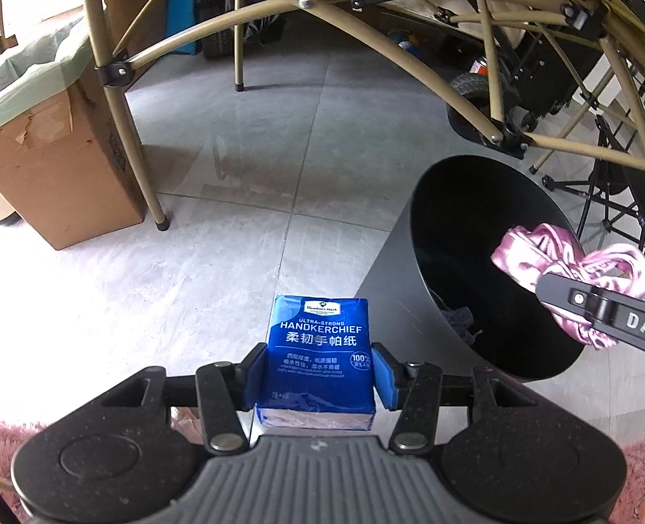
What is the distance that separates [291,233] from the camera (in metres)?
0.523

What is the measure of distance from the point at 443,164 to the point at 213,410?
0.270m

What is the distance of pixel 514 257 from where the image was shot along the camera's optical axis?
0.195m

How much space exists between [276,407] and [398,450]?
0.235ft

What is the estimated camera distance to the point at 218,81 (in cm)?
69.2

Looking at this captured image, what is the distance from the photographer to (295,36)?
0.859 meters

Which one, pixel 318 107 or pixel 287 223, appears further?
pixel 318 107

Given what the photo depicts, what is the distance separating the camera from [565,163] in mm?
807

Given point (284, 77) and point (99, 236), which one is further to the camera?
point (284, 77)

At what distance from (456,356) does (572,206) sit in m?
0.861

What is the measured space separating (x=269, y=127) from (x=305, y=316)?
57.9 cm

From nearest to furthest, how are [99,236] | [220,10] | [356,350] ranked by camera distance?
[356,350], [99,236], [220,10]

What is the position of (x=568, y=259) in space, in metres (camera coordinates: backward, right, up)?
(-0.171, 0.172, 0.004)

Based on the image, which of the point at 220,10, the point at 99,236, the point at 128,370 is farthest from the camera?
the point at 220,10

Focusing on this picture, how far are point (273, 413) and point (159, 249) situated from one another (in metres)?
0.445

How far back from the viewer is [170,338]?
417 millimetres

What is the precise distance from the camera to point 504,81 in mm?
576

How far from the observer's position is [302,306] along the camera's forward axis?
16.4cm

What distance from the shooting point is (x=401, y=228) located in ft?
0.780

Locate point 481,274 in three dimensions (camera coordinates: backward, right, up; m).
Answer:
(-0.408, 0.226, -0.016)

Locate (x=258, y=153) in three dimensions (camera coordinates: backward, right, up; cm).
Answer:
(-59.2, -12.8, 21.6)

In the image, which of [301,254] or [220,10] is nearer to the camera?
[301,254]

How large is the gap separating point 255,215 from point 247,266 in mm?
97
